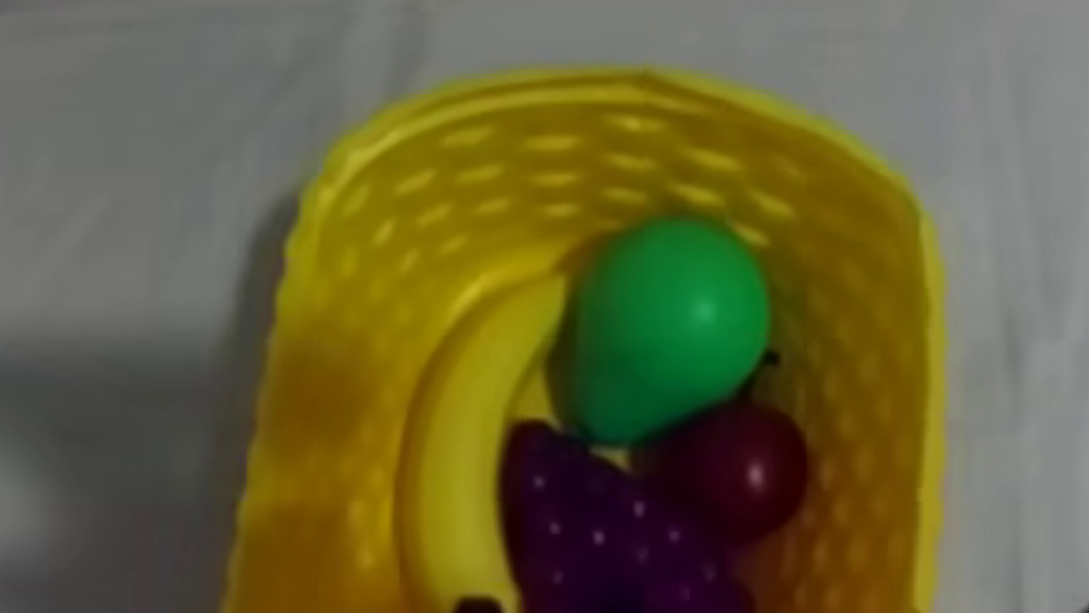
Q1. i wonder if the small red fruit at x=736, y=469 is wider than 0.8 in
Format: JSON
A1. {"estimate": true}

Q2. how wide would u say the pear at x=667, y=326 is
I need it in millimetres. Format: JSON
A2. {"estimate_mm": 83}

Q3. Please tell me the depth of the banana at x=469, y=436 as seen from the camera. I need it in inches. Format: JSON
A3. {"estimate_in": 13.0}

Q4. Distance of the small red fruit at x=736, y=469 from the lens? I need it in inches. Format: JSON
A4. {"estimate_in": 12.3}

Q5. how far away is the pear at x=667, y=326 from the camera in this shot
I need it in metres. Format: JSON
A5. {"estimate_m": 0.311}

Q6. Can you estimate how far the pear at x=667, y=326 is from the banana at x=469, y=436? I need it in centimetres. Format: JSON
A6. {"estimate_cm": 7.6}

